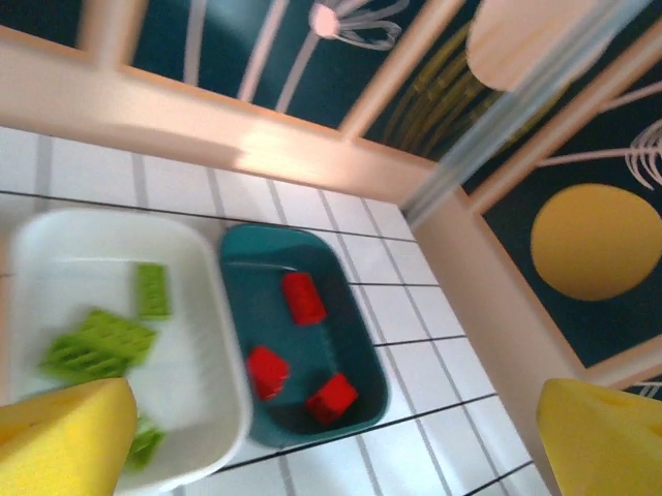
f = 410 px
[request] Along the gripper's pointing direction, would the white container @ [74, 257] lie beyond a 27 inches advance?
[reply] No.
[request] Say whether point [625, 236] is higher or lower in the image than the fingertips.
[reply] Higher.
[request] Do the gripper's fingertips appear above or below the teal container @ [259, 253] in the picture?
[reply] Below.
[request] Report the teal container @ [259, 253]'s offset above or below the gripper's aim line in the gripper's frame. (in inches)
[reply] 6.2 inches down.
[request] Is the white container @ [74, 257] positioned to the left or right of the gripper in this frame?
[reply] Left.
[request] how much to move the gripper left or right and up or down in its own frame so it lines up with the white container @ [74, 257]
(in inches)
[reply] 9.8 inches to the left, 4.3 inches down.
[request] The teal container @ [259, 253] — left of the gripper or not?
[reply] Yes.
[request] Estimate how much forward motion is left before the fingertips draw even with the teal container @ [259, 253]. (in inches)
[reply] Roughly 15.2 inches.
